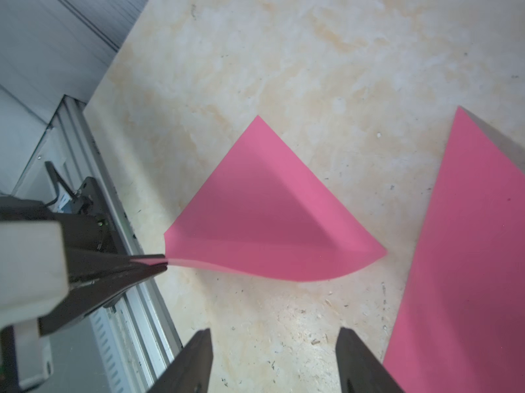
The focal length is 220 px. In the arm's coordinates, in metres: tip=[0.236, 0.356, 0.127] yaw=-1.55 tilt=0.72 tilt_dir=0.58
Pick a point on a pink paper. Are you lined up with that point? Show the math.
Pink paper: at (495, 325)
Going straight down, the gripper lands at: (330, 284)
Error right in the picture ≈ 0.111 m
Error up in the picture ≈ -0.015 m
Picture right, in the arm's axes = (cos(yaw), sin(yaw)) = (cos(-1.55), sin(-1.55)) = (0.021, -1.000)
Picture up, in the arm's axes = (-sin(yaw), cos(yaw)) = (1.000, 0.021)
Move = error right × picture right + error up × picture up = 0.111 × (0.021, -1.000) + (-0.015) × (1.000, 0.021) = (-0.013, -0.111) m
Target = tip + move = (0.236, 0.356) + (-0.013, -0.111) = (0.223, 0.245) m
Length of the move = √((-0.013)² + (-0.111)²) = 0.112 m
Lined up (within 0.02 m)? 0.112 ≥ 0.02, so no
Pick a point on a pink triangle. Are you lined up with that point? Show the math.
Pink triangle: at (263, 223)
Going straight down, the gripper lands at: (330, 284)
Error right in the picture ≈ -0.068 m
Error up in the picture ≈ 0.052 m
Picture right, in the arm's axes = (cos(yaw), sin(yaw)) = (cos(-1.55), sin(-1.55)) = (0.021, -1.000)
Picture up, in the arm's axes = (-sin(yaw), cos(yaw)) = (1.000, 0.021)
Move = error right × picture right + error up × picture up = -0.068 × (0.021, -1.000) + 0.052 × (1.000, 0.021) = (0.051, 0.069) m
Target = tip + move = (0.236, 0.356) + (0.051, 0.069) = (0.287, 0.425) m
Length of the move = √(0.051² + 0.069²) = 0.086 m
Lined up (within 0.02 m)? 0.086 ≥ 0.02, so no
